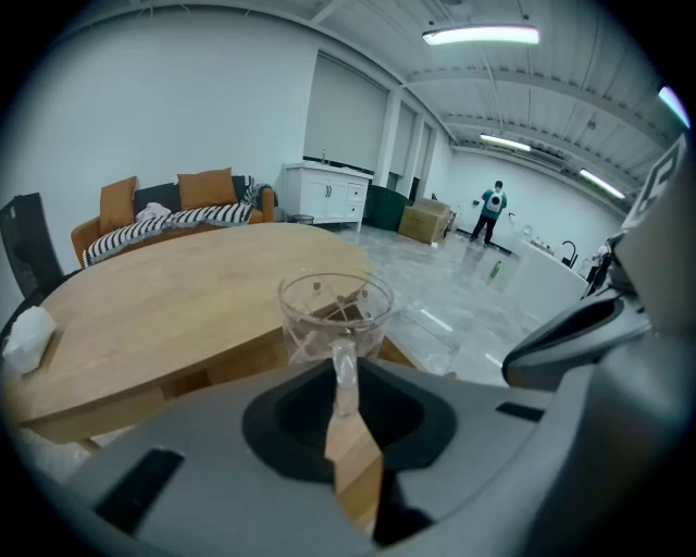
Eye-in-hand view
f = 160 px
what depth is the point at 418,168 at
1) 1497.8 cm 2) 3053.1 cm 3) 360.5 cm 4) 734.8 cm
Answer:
3
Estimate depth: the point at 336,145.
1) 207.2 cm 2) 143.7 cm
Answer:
1
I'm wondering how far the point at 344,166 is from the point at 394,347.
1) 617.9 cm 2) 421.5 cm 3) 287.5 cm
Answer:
3
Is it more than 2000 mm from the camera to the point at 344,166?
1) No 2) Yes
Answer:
2
